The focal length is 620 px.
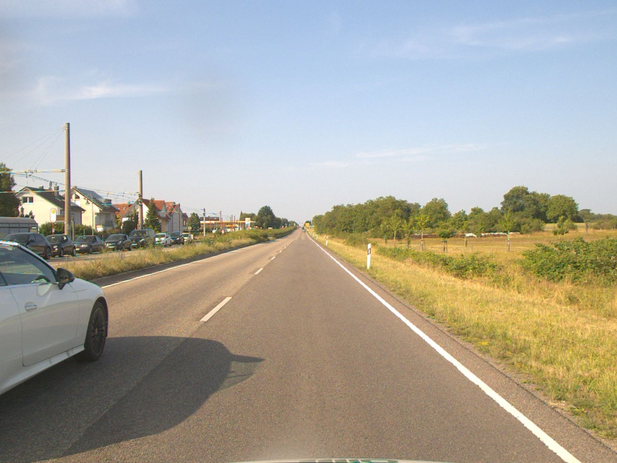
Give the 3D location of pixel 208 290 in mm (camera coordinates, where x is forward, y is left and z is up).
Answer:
(17186, 2750, -1558)

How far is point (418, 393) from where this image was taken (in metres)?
6.24

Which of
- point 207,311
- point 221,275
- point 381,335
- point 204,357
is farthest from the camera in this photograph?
point 221,275

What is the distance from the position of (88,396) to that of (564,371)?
5.23 meters

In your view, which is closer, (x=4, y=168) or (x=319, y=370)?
(x=319, y=370)

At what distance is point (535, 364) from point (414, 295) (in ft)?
28.6

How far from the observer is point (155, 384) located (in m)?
6.50

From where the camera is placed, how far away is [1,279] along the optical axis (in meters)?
5.36

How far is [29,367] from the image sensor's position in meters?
5.40

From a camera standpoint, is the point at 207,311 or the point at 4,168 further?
the point at 4,168

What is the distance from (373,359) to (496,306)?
689 cm

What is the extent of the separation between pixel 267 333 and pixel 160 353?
2153 mm

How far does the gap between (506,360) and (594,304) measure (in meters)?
8.43

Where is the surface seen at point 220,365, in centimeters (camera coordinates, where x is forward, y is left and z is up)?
(756, 106, -155)

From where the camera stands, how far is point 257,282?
2051cm

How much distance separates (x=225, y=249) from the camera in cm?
4748

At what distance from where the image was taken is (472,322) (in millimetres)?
11088

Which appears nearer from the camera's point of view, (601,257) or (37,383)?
(37,383)

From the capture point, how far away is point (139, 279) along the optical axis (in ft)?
68.8

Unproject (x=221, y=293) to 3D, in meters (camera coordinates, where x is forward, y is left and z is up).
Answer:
(16.45, 2.29, -1.56)

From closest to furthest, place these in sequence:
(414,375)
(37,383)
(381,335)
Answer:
(37,383) < (414,375) < (381,335)

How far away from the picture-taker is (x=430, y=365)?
24.6ft

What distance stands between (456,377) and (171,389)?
3.09 meters
